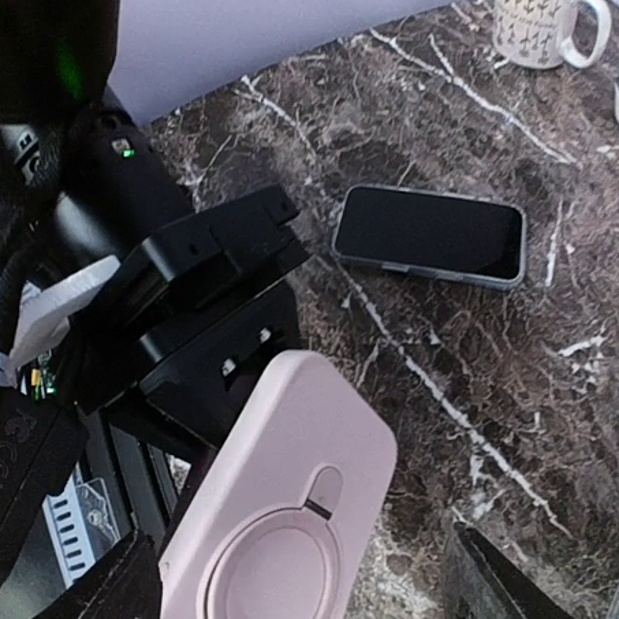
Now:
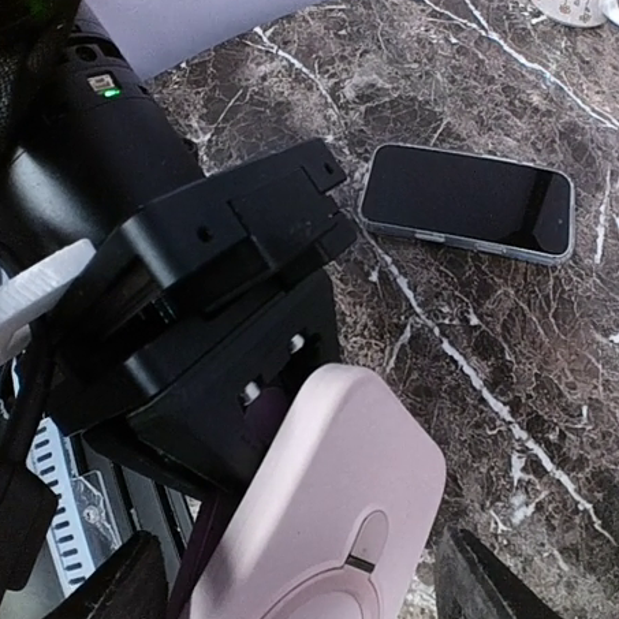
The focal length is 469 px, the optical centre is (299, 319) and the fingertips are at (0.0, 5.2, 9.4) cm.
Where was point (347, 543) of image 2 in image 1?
[304, 489]
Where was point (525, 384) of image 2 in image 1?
[481, 395]
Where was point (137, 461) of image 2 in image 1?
[144, 427]
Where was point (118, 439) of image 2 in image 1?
[130, 408]
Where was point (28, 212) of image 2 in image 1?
[70, 238]
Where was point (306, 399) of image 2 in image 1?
[269, 372]
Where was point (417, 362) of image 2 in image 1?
[384, 378]
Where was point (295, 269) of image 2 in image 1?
[262, 279]
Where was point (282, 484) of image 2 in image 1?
[249, 433]
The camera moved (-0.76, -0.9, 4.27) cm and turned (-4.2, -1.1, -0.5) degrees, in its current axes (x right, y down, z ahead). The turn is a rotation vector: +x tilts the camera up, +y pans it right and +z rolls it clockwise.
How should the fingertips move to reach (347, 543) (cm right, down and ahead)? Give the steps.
Same point in image 1: (304, 489)
Lens distortion: too large to triangulate
Depth ≈ 10.6 cm
Right of the camera ≈ 1.2 cm
Down from the camera ≈ 5.5 cm
Offset = (right, down, depth) - fingertips = (1.2, 5.5, 10.6) - (0.0, 5.2, 9.4) = (1.2, 0.3, 1.2) cm
Is that point where the fingertips would close? maybe
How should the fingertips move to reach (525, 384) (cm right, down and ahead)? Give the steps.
Same point in image 1: (481, 395)
Lens distortion: too large to triangulate
Depth ≈ 26.5 cm
Right of the camera ≈ 13.9 cm
Down from the camera ≈ 4.0 cm
Offset = (right, down, depth) - fingertips = (13.9, 4.0, 26.5) - (0.0, 5.2, 9.4) = (13.9, -1.2, 17.1) cm
Is that point where the fingertips would close? no
